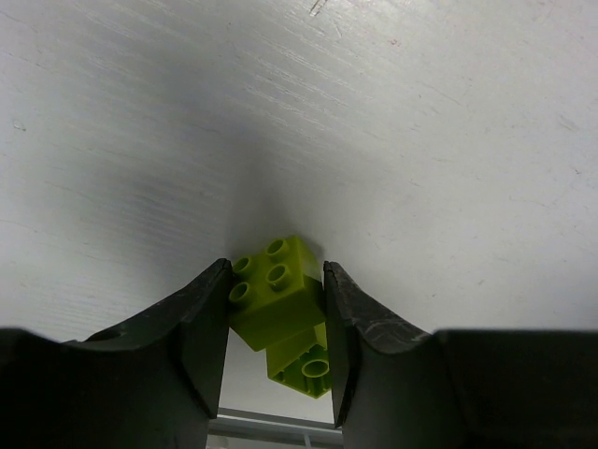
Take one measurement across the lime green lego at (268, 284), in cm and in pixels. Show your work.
Actual span ≈ 3.4 cm
Opposite edges: (256, 256), (292, 335)
Span in pixels = √((292 - 256)² + (335 - 256)²) = 87 px
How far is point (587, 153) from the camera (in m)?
0.144
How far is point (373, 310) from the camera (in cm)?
9.2
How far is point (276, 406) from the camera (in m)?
0.219
